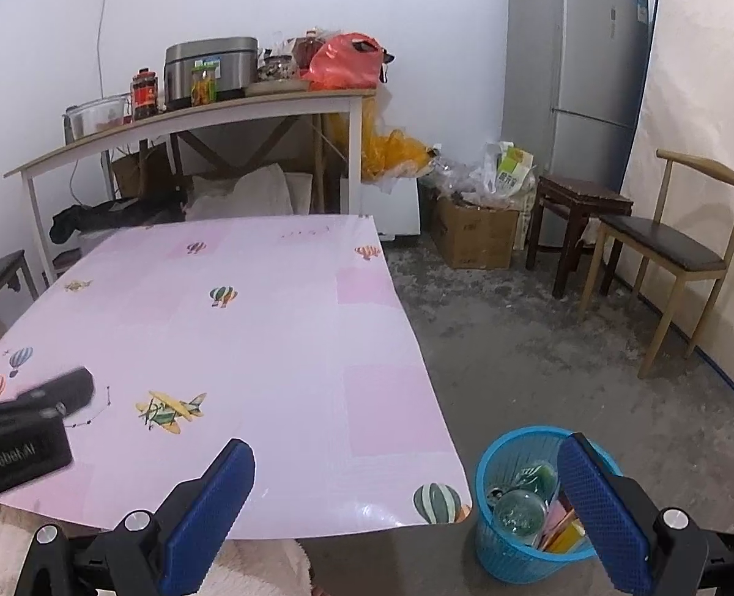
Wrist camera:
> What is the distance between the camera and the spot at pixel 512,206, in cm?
154.9
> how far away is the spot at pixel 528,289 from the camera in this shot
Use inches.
57.2
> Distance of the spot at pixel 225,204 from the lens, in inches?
53.0
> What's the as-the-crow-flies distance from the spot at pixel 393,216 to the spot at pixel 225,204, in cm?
78.1
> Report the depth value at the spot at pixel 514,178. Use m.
1.706
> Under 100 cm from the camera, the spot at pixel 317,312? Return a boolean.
True
